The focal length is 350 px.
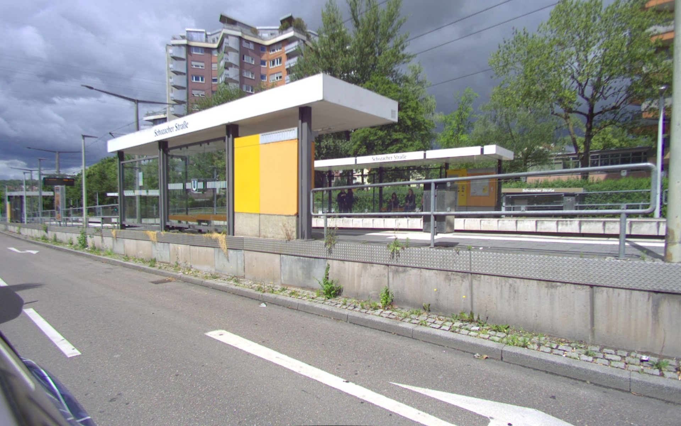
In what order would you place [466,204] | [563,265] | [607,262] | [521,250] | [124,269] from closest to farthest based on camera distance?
[607,262] → [563,265] → [521,250] → [124,269] → [466,204]

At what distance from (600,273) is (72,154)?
58.3 metres

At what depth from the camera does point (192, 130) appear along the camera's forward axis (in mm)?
8597

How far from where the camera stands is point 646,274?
3.21m

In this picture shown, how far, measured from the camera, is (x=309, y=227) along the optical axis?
6.22 m

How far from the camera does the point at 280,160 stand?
6598 millimetres

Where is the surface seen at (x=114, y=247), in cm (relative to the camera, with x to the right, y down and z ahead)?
(-795, 126, 1276)

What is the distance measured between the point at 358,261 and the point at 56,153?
55.1 metres

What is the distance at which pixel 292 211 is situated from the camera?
6426 millimetres

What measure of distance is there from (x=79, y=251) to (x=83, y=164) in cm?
383

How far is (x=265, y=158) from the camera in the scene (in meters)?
6.91

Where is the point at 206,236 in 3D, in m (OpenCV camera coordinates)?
(-3.03, 0.56, 8.36)

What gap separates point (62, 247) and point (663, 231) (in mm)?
22768

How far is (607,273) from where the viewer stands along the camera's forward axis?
339 cm

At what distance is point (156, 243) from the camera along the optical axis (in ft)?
33.7

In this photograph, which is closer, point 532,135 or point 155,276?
point 155,276

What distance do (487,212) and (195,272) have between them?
6822mm

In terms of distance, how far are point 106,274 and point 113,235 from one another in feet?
13.5

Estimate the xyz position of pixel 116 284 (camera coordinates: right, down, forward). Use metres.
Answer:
(-4.82, 1.54, 7.79)

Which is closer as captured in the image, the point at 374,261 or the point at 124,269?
the point at 374,261

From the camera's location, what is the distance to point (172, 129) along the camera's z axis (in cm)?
920

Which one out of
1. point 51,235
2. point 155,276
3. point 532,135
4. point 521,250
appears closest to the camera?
point 521,250

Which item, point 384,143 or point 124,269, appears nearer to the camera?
point 124,269
